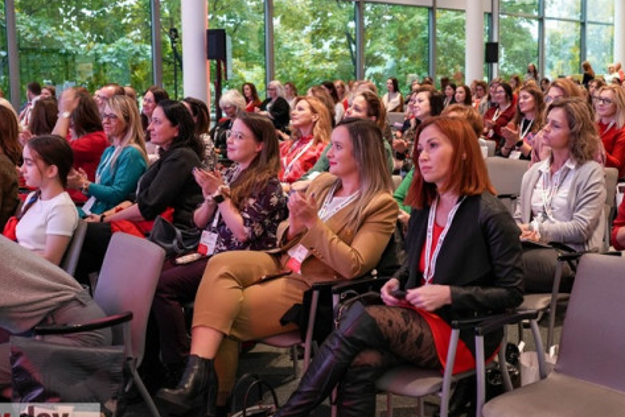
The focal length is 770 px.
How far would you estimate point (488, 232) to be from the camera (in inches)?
101

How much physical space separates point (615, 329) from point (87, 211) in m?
3.14

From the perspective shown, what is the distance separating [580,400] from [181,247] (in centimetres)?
207

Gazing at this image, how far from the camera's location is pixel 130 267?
2873mm

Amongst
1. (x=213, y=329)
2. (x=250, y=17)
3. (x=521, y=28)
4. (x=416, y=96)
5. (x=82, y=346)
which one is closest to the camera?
(x=82, y=346)

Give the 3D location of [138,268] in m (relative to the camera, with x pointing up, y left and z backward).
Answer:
(-0.22, 0.64, -2.83)

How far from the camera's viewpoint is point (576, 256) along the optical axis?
124 inches

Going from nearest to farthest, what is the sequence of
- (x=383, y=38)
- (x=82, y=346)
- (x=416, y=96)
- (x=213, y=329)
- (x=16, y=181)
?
(x=82, y=346) < (x=213, y=329) < (x=16, y=181) < (x=416, y=96) < (x=383, y=38)

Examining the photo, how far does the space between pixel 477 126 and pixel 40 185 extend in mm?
2699

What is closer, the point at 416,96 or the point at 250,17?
the point at 416,96

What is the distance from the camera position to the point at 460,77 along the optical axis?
14.1 m

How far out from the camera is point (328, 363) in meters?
2.48

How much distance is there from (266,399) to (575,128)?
1954 millimetres

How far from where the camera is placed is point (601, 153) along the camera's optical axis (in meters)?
4.38

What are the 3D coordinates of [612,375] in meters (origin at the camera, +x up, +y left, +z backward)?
(-0.53, -0.95, -2.46)

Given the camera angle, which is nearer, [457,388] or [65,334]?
[65,334]

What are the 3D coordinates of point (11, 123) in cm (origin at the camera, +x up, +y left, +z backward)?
(46, 162, -418)

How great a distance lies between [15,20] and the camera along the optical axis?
33.7ft

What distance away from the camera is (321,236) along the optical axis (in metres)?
2.98

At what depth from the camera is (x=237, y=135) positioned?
3.60 metres

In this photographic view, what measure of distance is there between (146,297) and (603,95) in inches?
165

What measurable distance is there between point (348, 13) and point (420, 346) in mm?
12896

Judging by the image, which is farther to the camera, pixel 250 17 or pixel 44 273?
pixel 250 17
